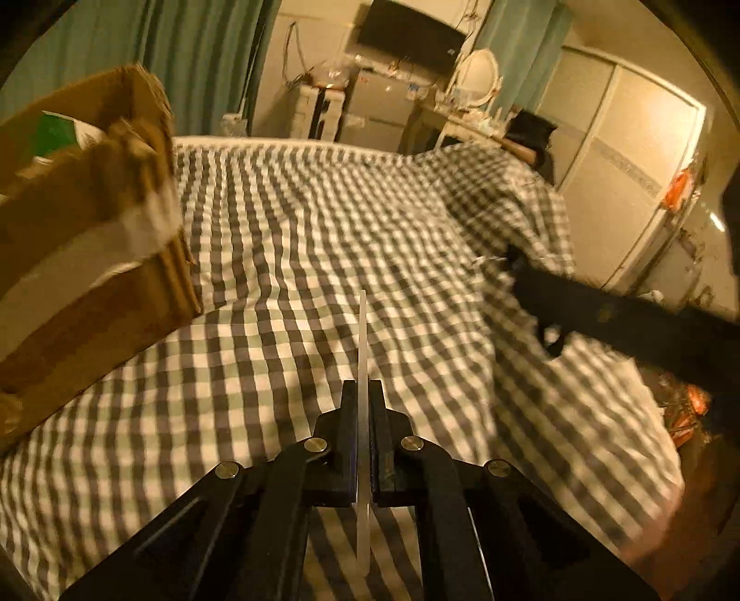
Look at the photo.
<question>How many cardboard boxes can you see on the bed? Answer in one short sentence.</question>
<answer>There is one cardboard box on the bed.</answer>
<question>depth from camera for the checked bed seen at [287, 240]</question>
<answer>241 mm.</answer>
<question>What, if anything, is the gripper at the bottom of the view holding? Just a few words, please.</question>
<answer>a thin, pale, flat strip</answer>
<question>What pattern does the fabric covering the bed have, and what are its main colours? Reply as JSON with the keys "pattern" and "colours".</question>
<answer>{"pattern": "checked", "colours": ["black", "white"]}</answer>
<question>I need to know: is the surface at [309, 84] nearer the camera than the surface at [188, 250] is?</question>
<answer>No.</answer>
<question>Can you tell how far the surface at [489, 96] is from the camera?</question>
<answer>1552 mm.</answer>
